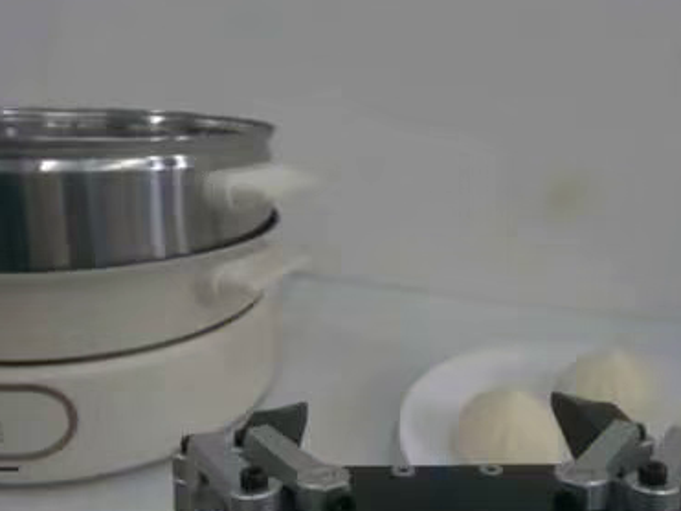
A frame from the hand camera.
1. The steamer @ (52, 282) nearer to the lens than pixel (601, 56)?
yes
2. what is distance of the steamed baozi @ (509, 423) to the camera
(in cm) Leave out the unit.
39.6
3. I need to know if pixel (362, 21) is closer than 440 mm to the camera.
no
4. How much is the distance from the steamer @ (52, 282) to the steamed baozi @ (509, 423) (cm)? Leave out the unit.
29.4
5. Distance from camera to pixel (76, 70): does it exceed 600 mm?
yes
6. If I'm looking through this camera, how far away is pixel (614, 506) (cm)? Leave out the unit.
14.3
